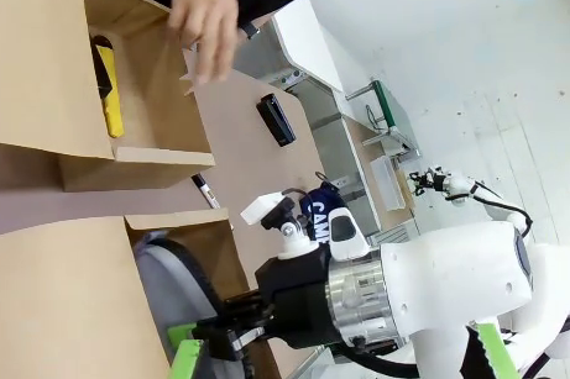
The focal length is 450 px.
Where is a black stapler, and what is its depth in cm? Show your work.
Position in the image: (277, 117)
Opposite edges: (263, 96), (288, 143)
Span in pixels = sqrt((288 - 263)**2 + (143 - 96)**2) = 53 px
Real span ~ 12.1 cm
Depth = focal length * real span / span in pixels = 450 * 12.1 / 53 = 102.7 cm
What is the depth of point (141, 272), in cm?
43.5
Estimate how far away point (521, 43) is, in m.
3.00
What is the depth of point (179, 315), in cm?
44.2
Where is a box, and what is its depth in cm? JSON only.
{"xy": [22, 62], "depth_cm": 28.4}
